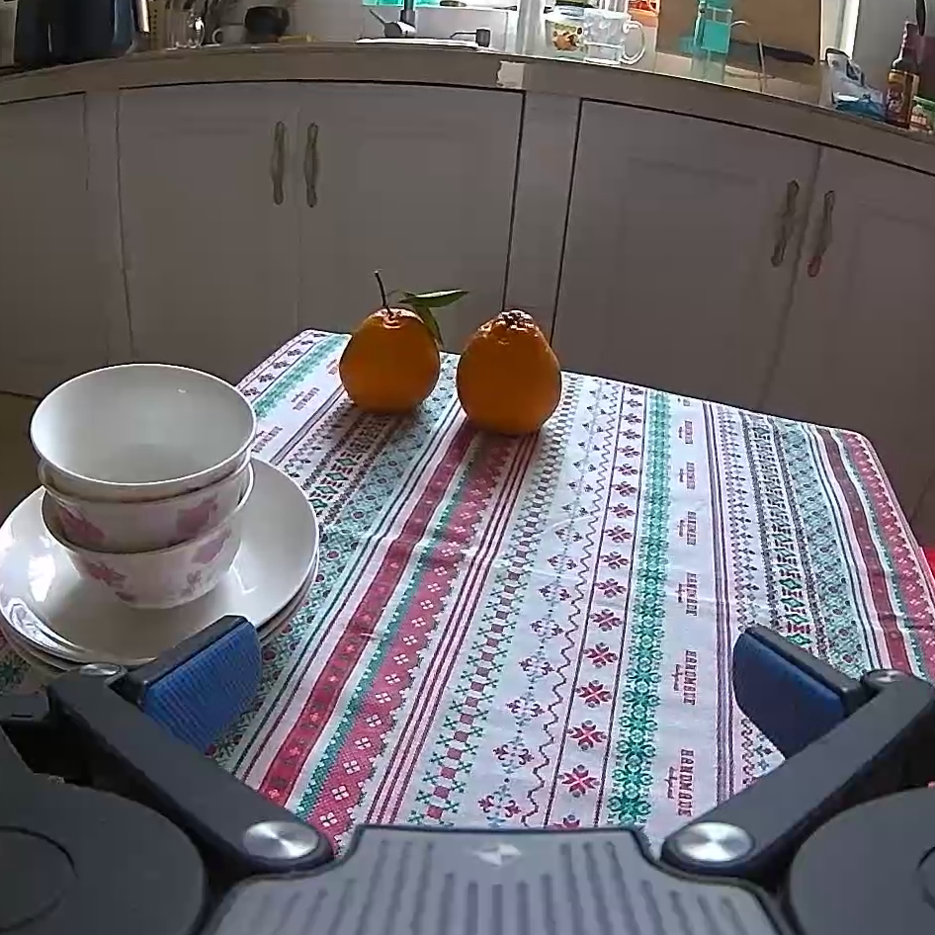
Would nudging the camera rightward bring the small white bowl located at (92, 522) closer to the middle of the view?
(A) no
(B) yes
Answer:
(A) no
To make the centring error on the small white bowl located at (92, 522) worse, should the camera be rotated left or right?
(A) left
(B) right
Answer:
(B) right
